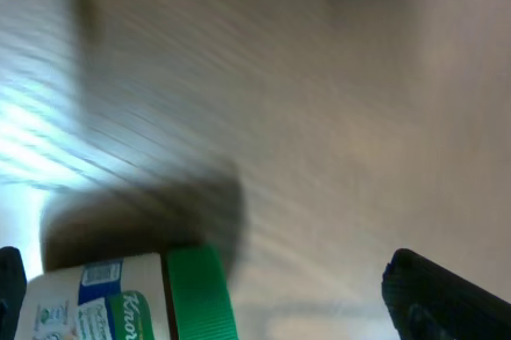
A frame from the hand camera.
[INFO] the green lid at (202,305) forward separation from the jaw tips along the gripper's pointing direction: 2.9 centimeters
